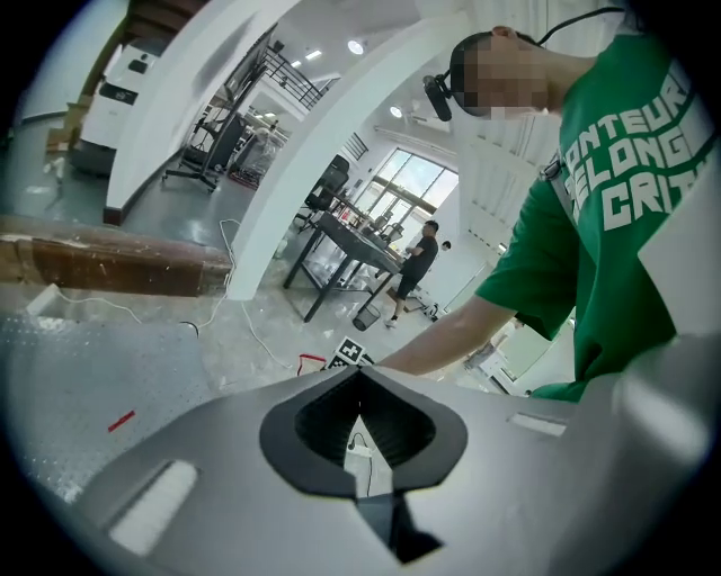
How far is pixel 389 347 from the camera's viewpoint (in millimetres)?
2082

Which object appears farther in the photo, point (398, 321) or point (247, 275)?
point (398, 321)

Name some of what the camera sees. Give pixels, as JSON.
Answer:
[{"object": "cable", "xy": [357, 433]}]

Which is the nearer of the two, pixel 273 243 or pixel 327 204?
pixel 273 243

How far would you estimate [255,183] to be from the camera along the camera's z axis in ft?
8.776

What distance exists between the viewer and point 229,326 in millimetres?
902

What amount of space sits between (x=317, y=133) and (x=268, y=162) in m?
2.763

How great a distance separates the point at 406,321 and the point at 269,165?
13.188ft

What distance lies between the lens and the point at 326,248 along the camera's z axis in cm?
233.9

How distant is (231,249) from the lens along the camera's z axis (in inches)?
39.85

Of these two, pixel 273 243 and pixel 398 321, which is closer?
pixel 273 243

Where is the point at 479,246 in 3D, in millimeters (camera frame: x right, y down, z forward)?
(3608, -1115, 4515)

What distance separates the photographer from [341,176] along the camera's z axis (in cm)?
218.0

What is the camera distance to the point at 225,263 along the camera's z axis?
0.901 metres

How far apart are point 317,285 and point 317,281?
0.037 meters

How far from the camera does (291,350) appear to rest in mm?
1112

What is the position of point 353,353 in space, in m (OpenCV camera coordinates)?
(-0.019, 0.180, 0.414)

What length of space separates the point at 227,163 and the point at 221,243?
253.0 centimetres
